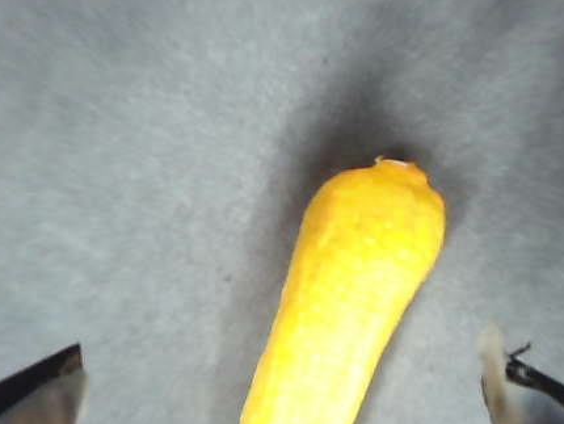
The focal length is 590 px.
* **range point (x=251, y=43) to point (x=408, y=29) (inches):** 2.0
* **point (x=265, y=327) z distance from camera (inches):** 8.3
* **depth reading for point (x=9, y=328) (inches):** 8.6
* **point (x=251, y=43) behind point (x=529, y=412) (depth) (inches):** 3.6
* **point (x=310, y=95) camera depth (inches):** 7.9
